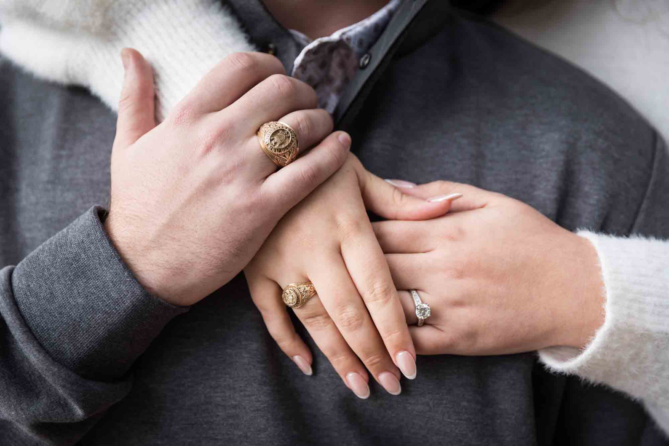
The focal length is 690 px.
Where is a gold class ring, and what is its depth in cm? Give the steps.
Position in the image: (278, 142)
Endpoints: (265, 122), (291, 161)
Size in the image = √((291 − 265)² + (161 − 122)²) = 47 px
True size ≈ 2.6 cm
Distance = focal length × true size / size in the image = 690 × 2.6 / 47 = 38.2 cm
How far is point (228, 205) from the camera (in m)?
0.368
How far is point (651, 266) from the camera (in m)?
0.397
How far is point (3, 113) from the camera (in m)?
0.471
